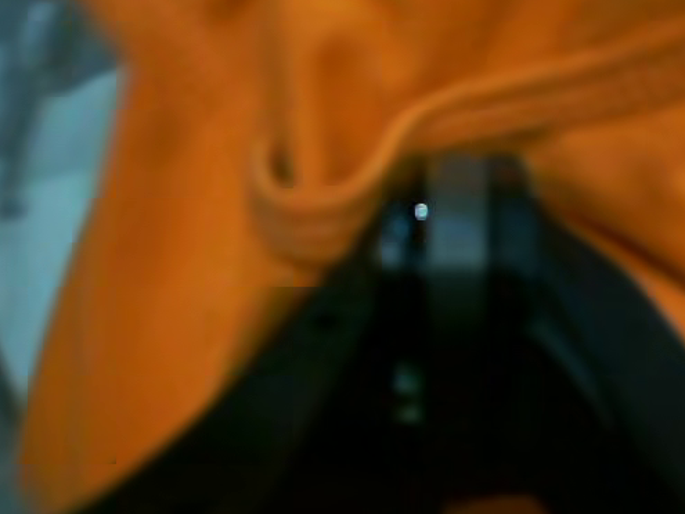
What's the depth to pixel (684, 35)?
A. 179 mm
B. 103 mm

B. 103 mm

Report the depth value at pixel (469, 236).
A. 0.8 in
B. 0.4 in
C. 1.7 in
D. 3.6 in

D. 3.6 in

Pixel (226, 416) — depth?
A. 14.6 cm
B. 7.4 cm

B. 7.4 cm

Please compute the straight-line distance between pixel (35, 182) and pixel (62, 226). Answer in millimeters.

21 mm

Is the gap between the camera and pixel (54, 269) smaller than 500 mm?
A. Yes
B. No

A. Yes

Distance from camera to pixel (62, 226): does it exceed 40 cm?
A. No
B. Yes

A. No

